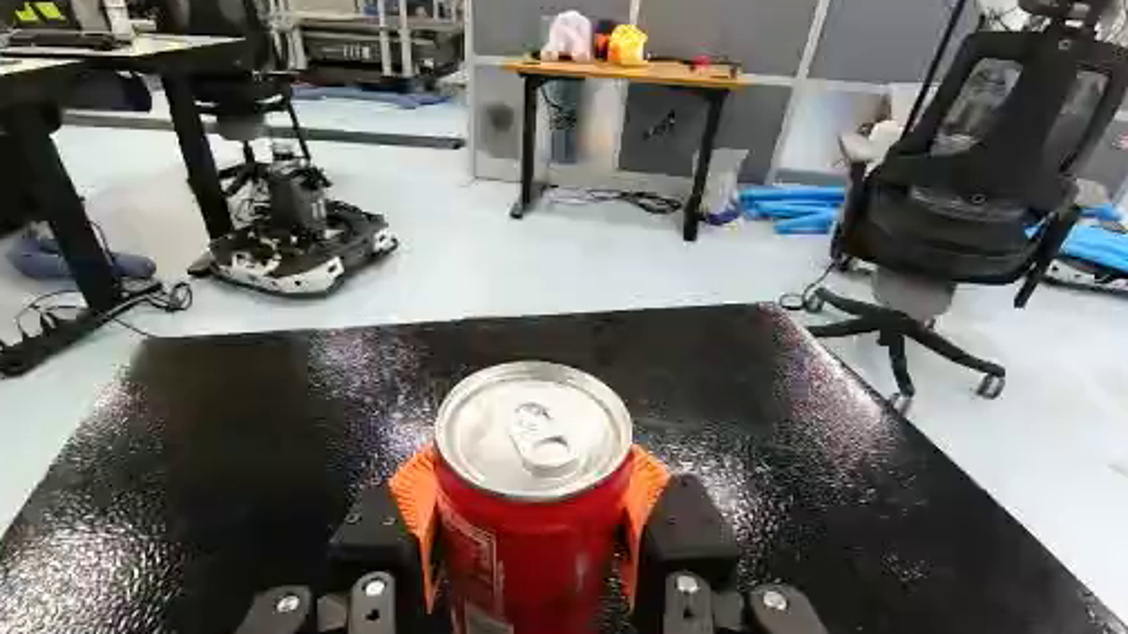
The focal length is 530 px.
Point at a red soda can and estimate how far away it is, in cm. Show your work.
Position in the image: (532, 534)
Edges: (442, 520), (616, 530)
Span in pixels = √((616 - 442)² + (530 - 520)²) = 174 px
True span ≈ 4.8 cm
Depth = focal length × true span / span in pixels = 530 × 4.8 / 174 = 14.6 cm
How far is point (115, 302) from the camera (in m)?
1.78
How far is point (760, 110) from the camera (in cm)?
270.5
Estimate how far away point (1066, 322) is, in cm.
209.0
